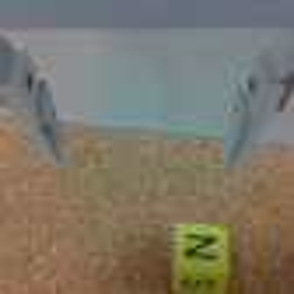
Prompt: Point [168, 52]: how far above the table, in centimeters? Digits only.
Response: 5.1

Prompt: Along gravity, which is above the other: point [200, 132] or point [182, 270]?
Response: point [182, 270]

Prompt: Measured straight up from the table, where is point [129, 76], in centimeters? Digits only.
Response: 3.2

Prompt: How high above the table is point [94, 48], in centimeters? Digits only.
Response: 5.0

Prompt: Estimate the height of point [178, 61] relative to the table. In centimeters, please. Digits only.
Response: 4.6

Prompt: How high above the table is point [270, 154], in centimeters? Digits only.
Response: 0.0

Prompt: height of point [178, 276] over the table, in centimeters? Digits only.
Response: 2.3

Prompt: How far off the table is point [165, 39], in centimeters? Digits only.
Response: 6.0

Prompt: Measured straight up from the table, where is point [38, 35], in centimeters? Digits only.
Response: 5.7

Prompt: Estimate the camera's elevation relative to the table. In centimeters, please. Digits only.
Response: 25.6

